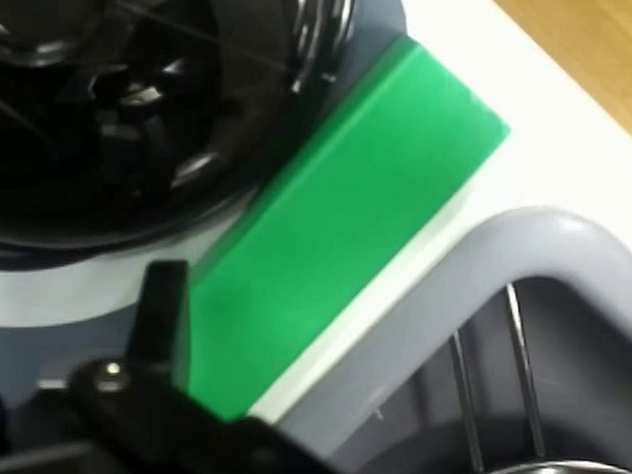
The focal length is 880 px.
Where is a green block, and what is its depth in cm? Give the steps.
Pixel: (329, 232)
Endpoints: (270, 187), (373, 279)
Apparent span = √((373 - 270)² + (279 - 187)²) = 138 px
Real span ≈ 3.0 cm
Depth = focal length × real span / apparent span = 880 × 3.0 / 138 = 19.1 cm
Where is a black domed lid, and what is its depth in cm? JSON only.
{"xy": [31, 145], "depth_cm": 17.9}
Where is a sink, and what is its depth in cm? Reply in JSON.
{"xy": [547, 237], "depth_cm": 20.2}
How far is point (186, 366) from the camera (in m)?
0.138
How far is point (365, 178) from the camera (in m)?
0.181
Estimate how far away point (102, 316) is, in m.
0.205
